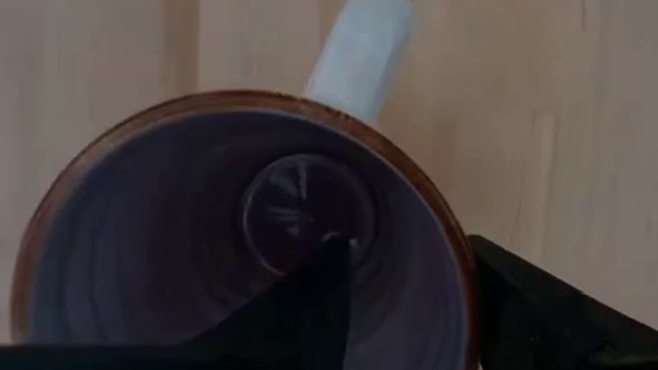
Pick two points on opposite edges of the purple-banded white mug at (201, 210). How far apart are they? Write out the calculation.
Actual span ≈ 7.4 cm
Edges: (36, 210), (450, 210)
Span in pixels = 450 - 36 = 414 px
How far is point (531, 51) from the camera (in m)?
0.181
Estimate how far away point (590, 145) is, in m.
0.185
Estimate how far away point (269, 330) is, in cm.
6.3
